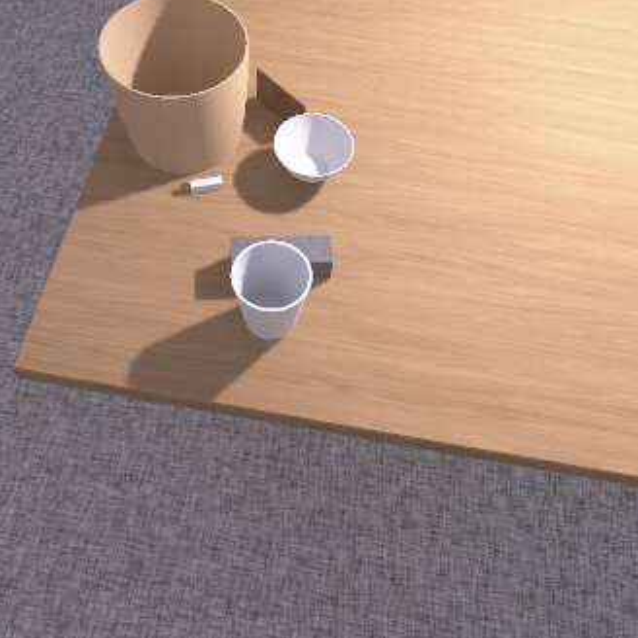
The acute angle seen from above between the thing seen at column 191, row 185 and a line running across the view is 13°.
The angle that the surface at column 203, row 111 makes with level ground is 88°.
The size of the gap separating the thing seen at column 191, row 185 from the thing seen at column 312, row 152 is 7.0 cm.
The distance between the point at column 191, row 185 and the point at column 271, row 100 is 15.4 cm.
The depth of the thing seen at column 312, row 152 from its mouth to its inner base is 4.4 cm.
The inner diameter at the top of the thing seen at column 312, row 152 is 8.8 cm.
